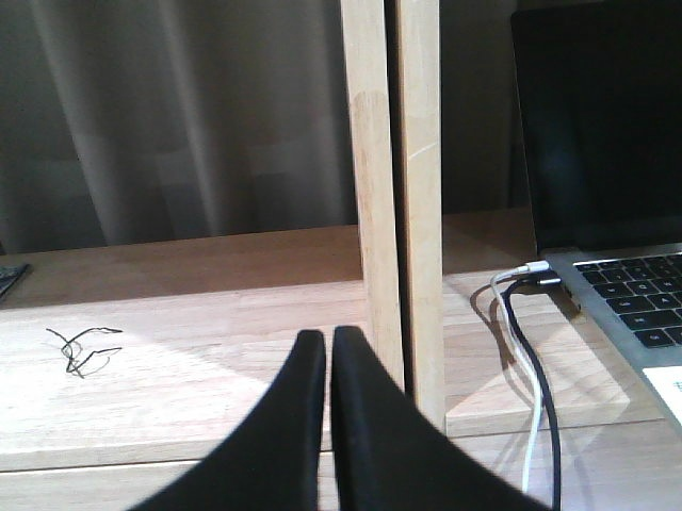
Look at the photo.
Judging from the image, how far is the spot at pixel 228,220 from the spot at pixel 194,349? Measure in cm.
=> 29.2 cm
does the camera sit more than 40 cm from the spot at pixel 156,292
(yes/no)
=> yes
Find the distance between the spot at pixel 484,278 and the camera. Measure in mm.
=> 464 mm
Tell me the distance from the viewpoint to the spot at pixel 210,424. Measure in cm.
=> 33.9 cm
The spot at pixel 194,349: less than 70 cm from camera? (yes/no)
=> yes
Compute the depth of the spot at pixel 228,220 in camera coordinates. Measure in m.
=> 0.684 m
